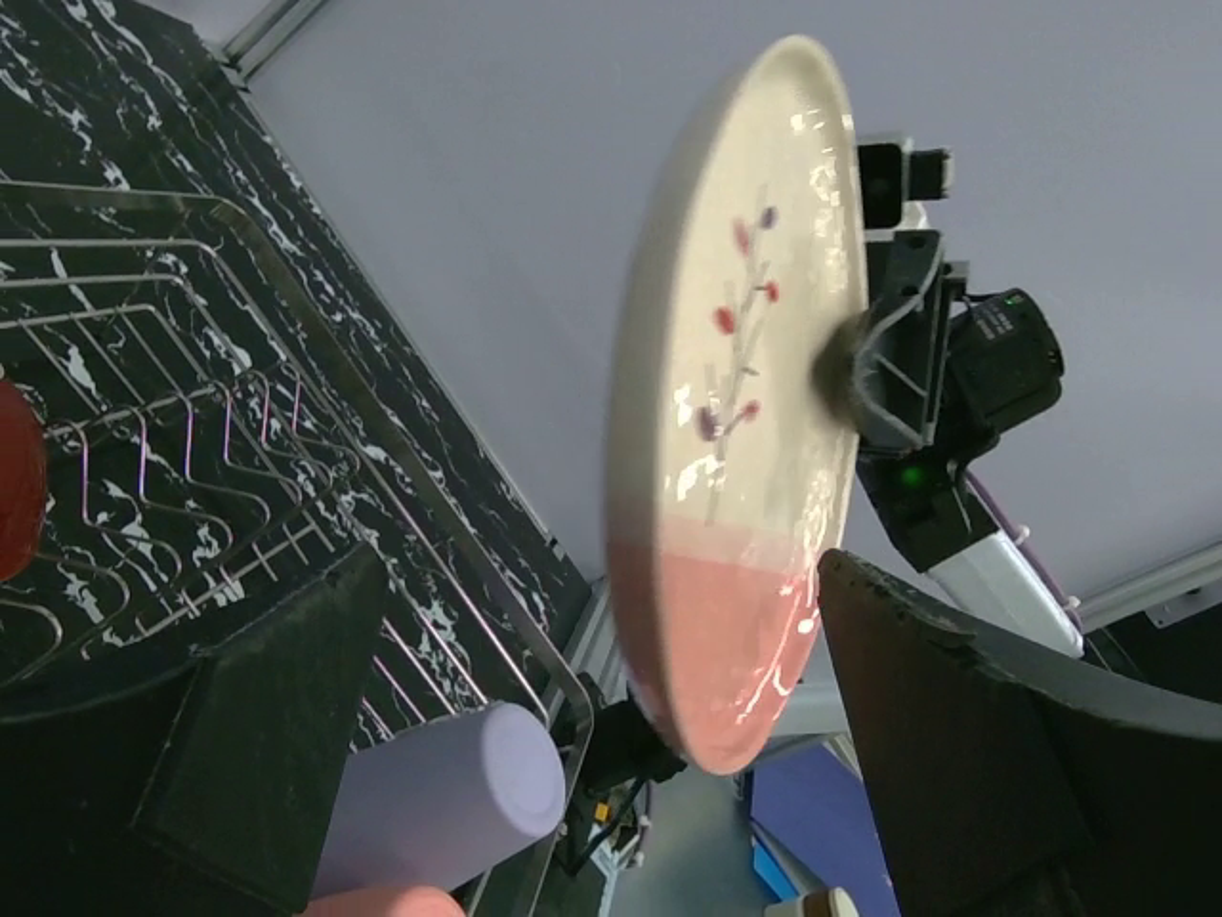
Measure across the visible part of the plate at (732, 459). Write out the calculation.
Real size ≈ 17.1 cm
Edge pixels: (708, 770), (759, 57)
Size in the image = √((759 - 708)² + (770 - 57)²) = 715 px
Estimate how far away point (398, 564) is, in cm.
58.7
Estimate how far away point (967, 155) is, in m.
0.736
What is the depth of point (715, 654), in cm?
20.2
